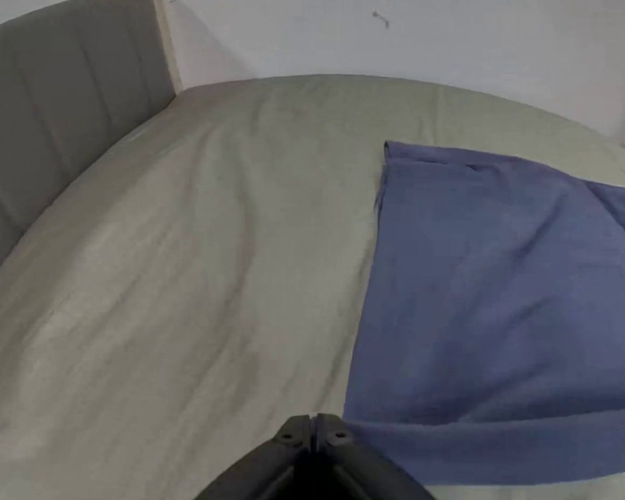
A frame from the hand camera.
Looking from the camera, how much further away is the surface at <559, 144> than the surface at <402, 389>?
1. 14 centimeters 2. 30 centimeters

2. 30 centimeters

Looking from the camera, how much further away is the surface at <439, 132> than the surface at <439, 339>?
1. 50 centimeters 2. 25 centimeters

2. 25 centimeters

Looking from the camera, how much further away is the surface at <461, 136> than the surface at <291, 431>?
1. 17 centimeters 2. 8 centimeters 3. 36 centimeters 4. 4 centimeters

3. 36 centimeters

